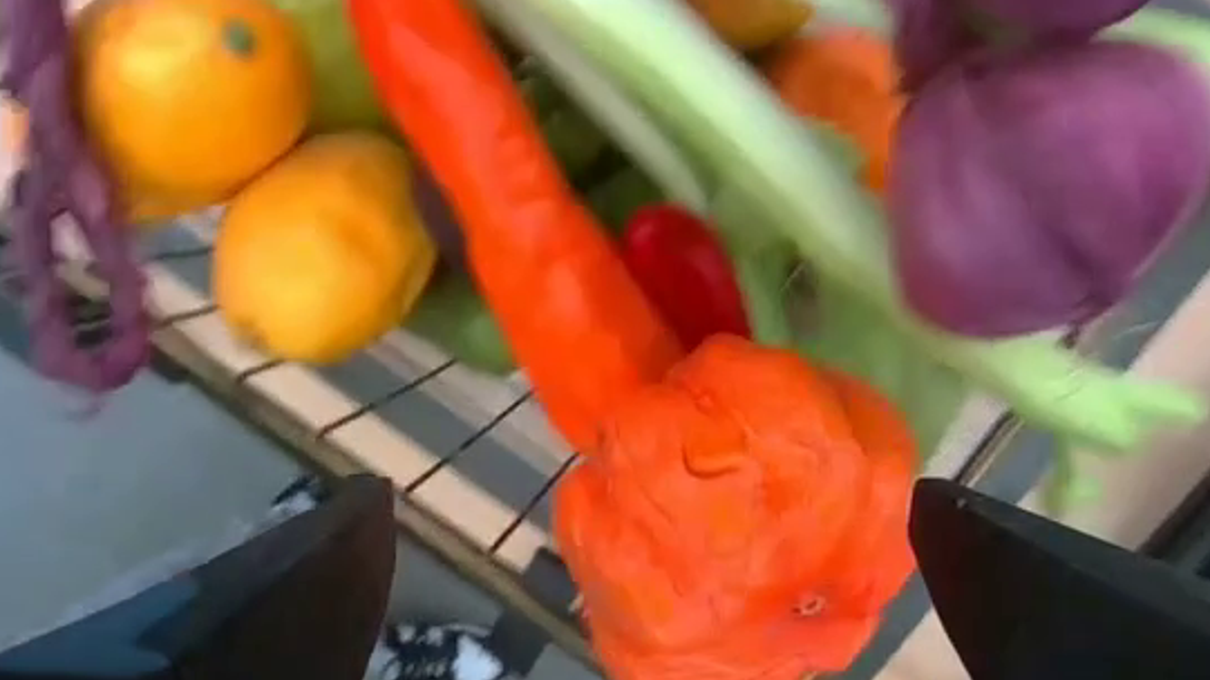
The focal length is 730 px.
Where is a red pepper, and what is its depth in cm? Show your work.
Pixel: (674, 253)
Endpoints: (654, 302), (723, 252)
Size in the image = √((723 - 654)² + (302 - 252)²) = 85 px
Real size ≈ 2.0 cm
Distance = focal length · real size / size in the image = 730 · 2.0 / 85 = 17.2 cm
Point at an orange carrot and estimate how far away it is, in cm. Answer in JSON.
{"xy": [589, 334], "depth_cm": 16.2}
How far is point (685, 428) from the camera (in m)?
0.131
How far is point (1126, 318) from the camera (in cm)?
25.6
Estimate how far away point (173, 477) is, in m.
1.335
